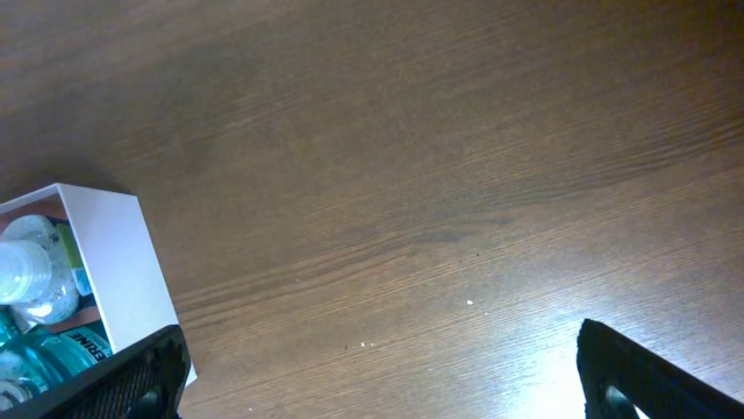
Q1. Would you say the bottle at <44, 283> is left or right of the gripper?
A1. Left, judging by the image.

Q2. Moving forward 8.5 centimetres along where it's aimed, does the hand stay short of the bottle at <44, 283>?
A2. Yes

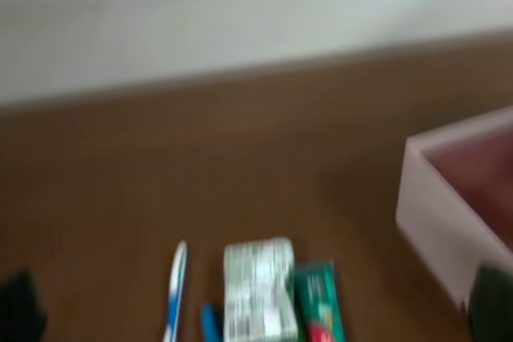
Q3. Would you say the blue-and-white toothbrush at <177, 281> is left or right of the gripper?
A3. Left, judging by the image.

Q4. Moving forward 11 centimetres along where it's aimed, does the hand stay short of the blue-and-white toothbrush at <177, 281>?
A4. Yes

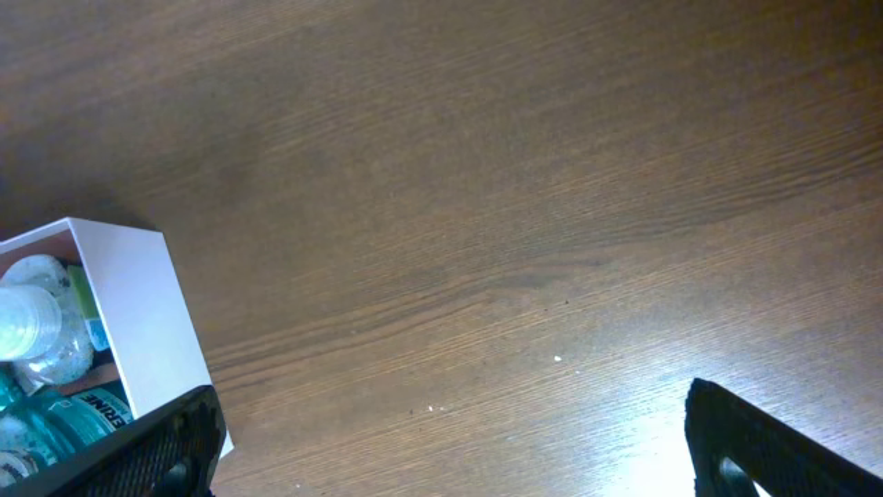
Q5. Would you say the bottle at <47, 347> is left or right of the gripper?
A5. Left, judging by the image.

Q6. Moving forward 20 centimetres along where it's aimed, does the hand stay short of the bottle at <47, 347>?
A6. No

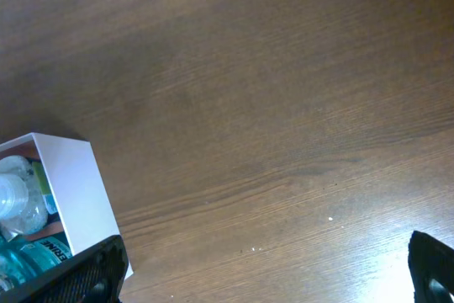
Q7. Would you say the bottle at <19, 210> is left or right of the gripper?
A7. Left, judging by the image.

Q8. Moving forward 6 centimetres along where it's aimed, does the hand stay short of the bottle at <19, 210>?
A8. Yes

